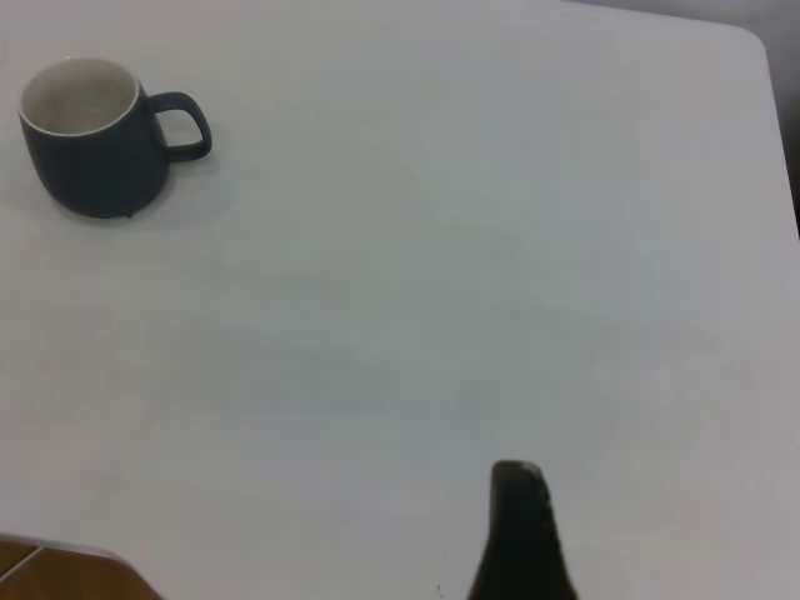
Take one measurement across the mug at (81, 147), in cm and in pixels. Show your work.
Actual span ~ 9.7 cm
Edges: (42, 181), (145, 94)
Apparent span = sqrt((145 - 42)**2 + (181 - 94)**2) = 135 px
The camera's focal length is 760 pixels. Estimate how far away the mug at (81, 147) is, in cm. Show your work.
Distance from the camera = focal length * actual span / apparent span = 760 * 9.7 / 135 = 54.6 cm
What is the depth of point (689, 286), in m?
0.552
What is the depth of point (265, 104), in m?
0.630
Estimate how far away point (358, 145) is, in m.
0.611
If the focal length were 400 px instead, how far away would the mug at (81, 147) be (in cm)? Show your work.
Distance from the camera = focal length * actual span / apparent span = 400 * 9.7 / 135 = 28.7 cm
